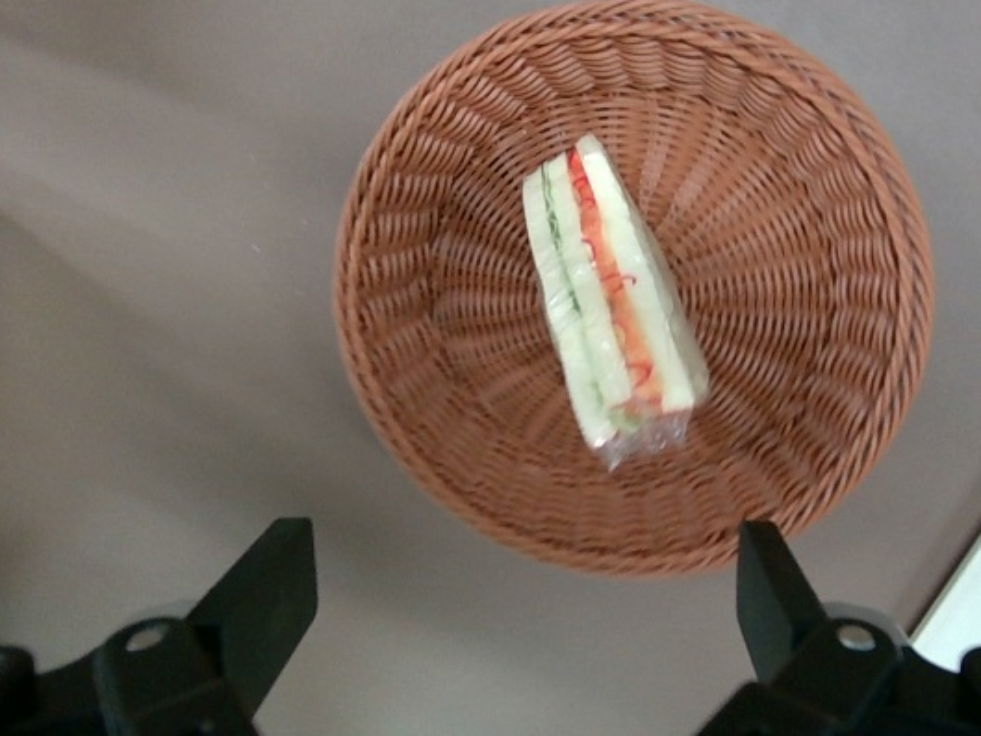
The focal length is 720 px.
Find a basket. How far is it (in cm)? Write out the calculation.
Location: (772, 190)
Opposite edges: (336, 285), (931, 285)
Span in pixels = 931 − 336 = 595 px
Real span ≈ 28.8 cm
Depth = focal length × real span / span in pixels = 720 × 28.8 / 595 = 34.9 cm
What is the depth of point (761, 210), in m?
0.37
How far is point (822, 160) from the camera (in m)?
0.34
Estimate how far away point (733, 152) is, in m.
0.37
